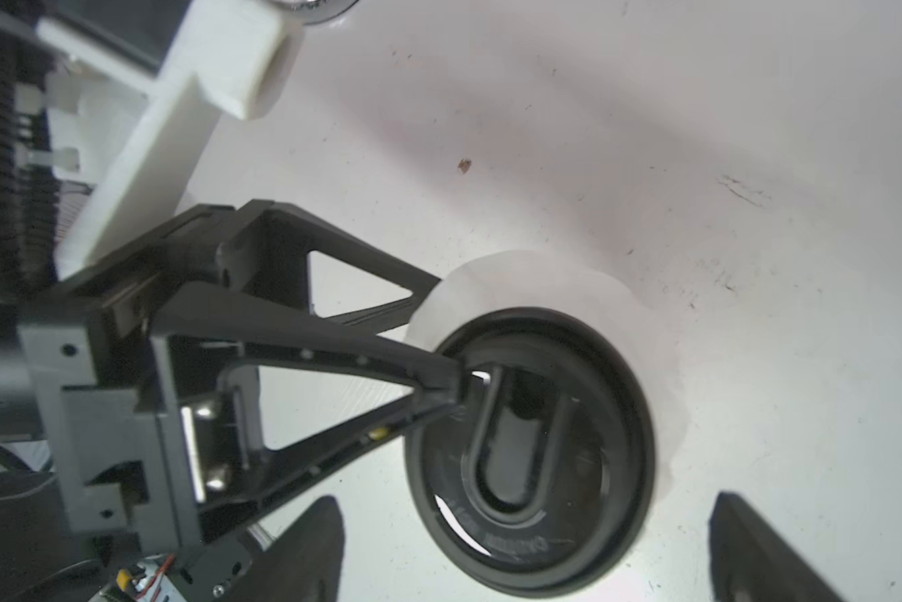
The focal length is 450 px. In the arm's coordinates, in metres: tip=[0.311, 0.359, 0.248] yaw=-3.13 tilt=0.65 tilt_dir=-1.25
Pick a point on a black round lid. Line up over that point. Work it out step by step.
Black round lid: pixel (530, 449)
Spot straight below the gripper: (526, 447)
Gap right in the image ≈ 0.001 m
Gap up in the image ≈ 0.000 m
Image right, in the arm's axes = (cos(yaw), sin(yaw)) = (cos(-3.13), sin(-3.13)) = (-1.000, -0.012)
Image up, in the arm's axes = (-sin(yaw), cos(yaw)) = (0.012, -1.000)
Move = gap right × image right + gap up × image up = 0.001 × (-1.000, -0.012) + 0.000 × (0.012, -1.000) = (-0.001, 0.000) m
New position = tip + move = (0.311, 0.359) + (-0.001, 0.000) = (0.310, 0.359) m
Length of the move = √((-0.001)² + 0.000²) = 0.001 m
Lined up already (within 0.02 m)? 0.001 < 0.02, so yes
